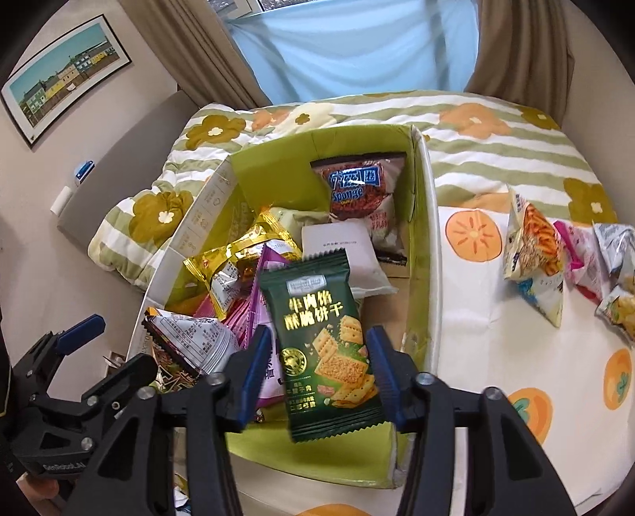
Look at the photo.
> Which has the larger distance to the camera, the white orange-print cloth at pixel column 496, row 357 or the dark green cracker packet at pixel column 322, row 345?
the white orange-print cloth
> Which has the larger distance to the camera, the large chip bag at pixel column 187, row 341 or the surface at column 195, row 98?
the surface at column 195, row 98
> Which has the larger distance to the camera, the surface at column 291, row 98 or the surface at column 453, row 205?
the surface at column 291, row 98
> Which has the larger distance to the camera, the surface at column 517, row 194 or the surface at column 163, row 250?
the surface at column 163, row 250
